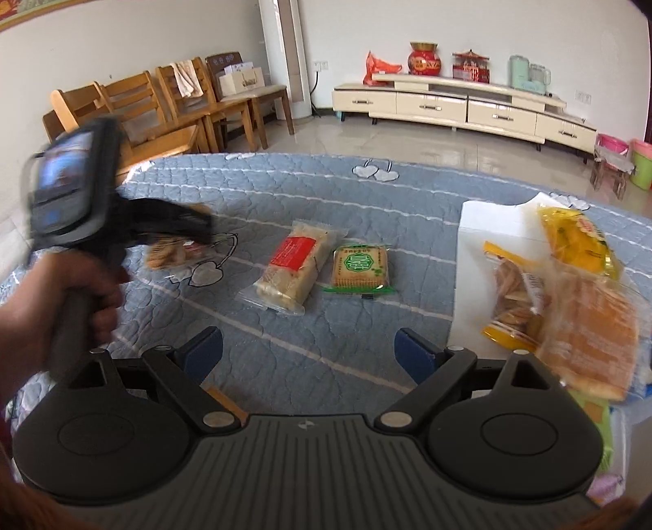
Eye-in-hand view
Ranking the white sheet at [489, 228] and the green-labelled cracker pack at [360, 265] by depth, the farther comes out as the white sheet.
